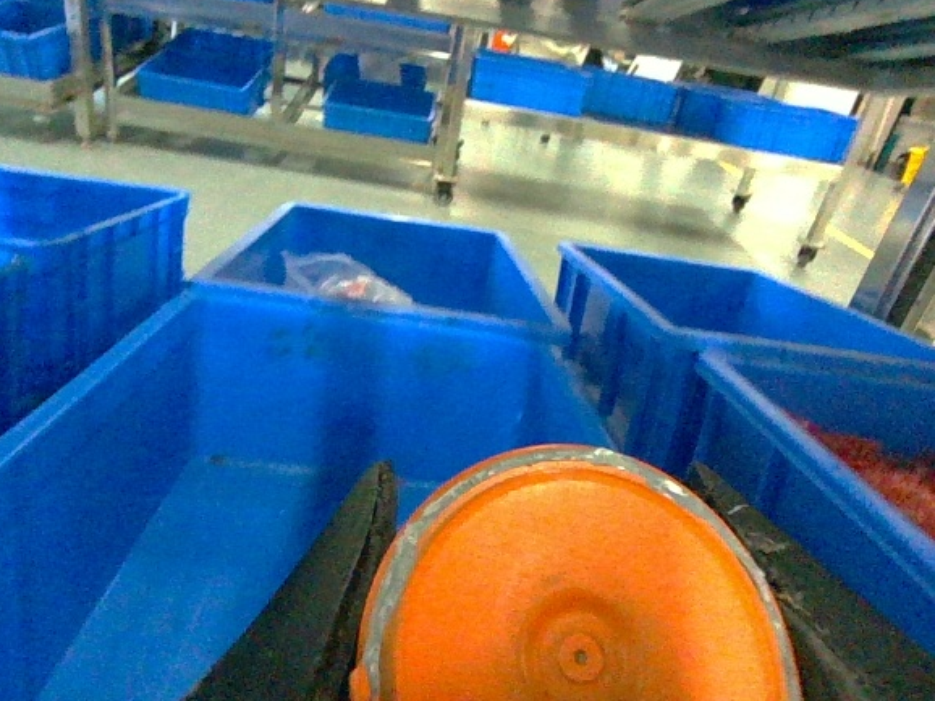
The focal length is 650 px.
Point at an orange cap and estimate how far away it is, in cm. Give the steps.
Position in the image: (579, 588)
Edge pixels: (376, 572), (761, 572)
Apparent size = 761 - 376 = 385 px
True size ≈ 4.0 cm
Depth = focal length · true size / apparent size = 650 · 4.0 / 385 = 6.8 cm
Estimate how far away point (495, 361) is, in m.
0.575
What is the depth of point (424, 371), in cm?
57.6
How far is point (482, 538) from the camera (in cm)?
6.7
